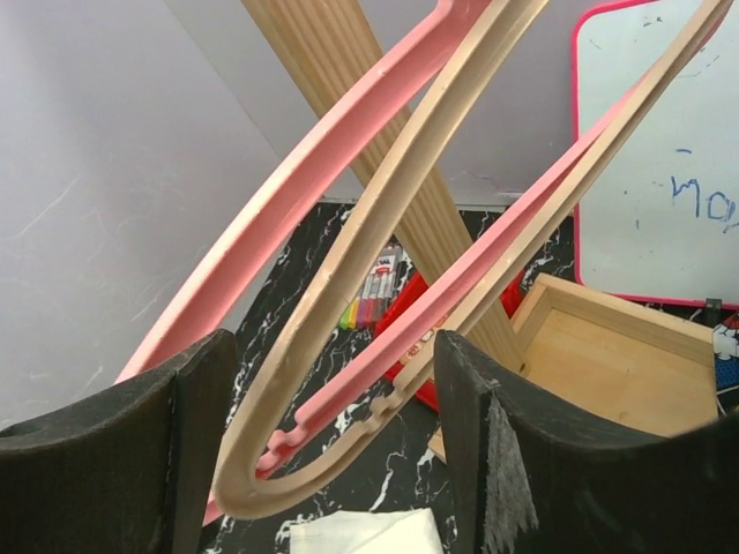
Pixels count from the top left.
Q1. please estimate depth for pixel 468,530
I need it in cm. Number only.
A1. 10.2

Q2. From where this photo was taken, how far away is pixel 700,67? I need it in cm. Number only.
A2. 45.2

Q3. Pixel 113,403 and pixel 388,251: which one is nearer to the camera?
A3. pixel 113,403

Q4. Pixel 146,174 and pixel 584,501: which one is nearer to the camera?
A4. pixel 584,501

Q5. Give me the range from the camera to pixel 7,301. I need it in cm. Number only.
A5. 56.8

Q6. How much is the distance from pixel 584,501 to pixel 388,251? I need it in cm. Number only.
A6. 69.8

